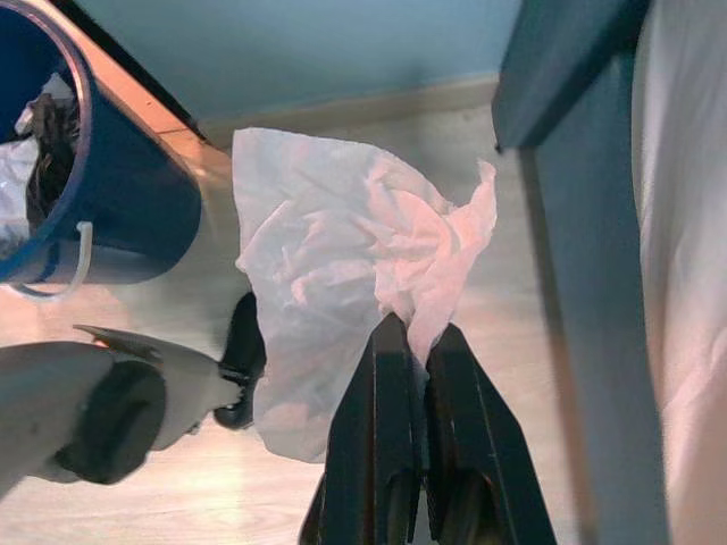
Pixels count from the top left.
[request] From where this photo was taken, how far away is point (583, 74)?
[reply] 43 cm
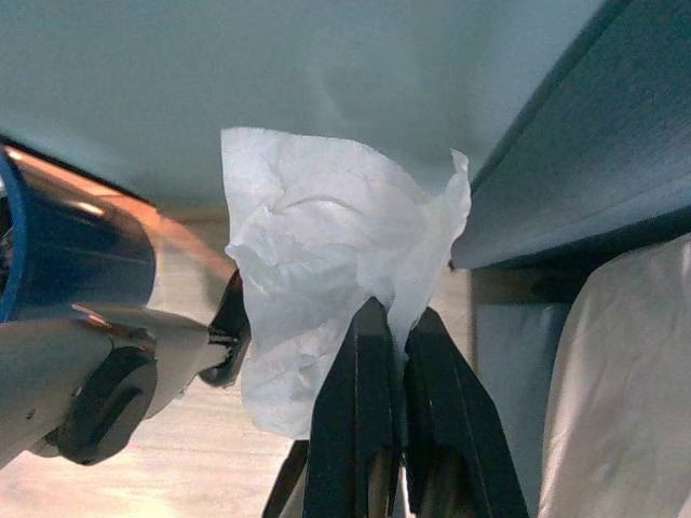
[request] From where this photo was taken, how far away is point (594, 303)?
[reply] 30 cm
